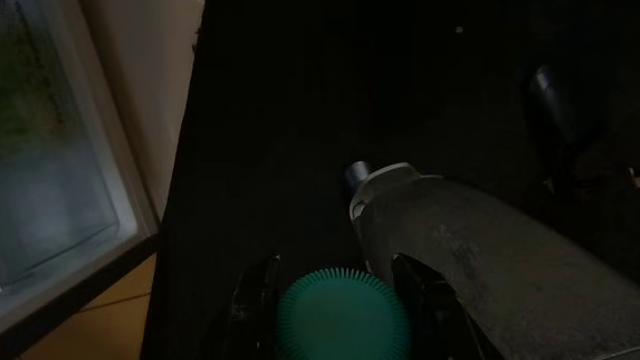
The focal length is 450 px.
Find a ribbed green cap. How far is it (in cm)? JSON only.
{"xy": [342, 322], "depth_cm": 9.3}
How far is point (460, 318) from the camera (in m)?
0.083
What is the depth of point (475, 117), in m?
0.590
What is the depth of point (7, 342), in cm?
36.0
